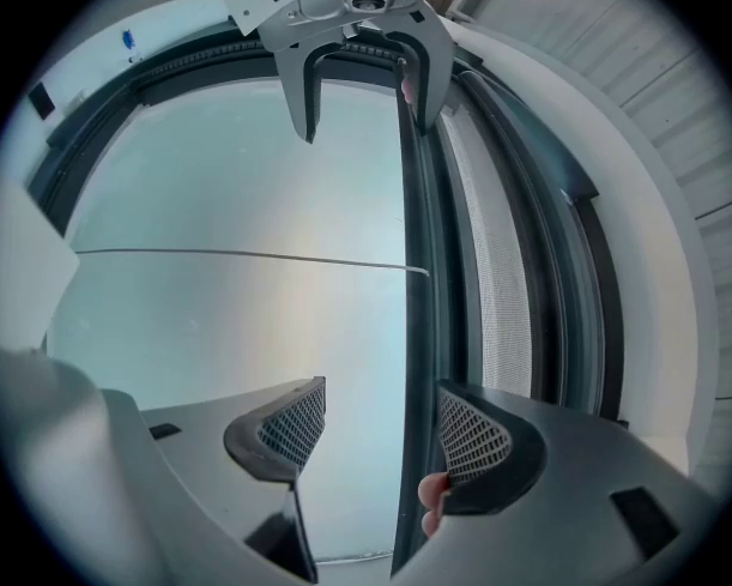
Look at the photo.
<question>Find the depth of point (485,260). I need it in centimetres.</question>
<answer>Roughly 20.0 cm.</answer>
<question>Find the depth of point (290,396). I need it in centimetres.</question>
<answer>Roughly 8.0 cm.</answer>
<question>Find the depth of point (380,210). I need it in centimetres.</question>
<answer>Roughly 19.9 cm.</answer>
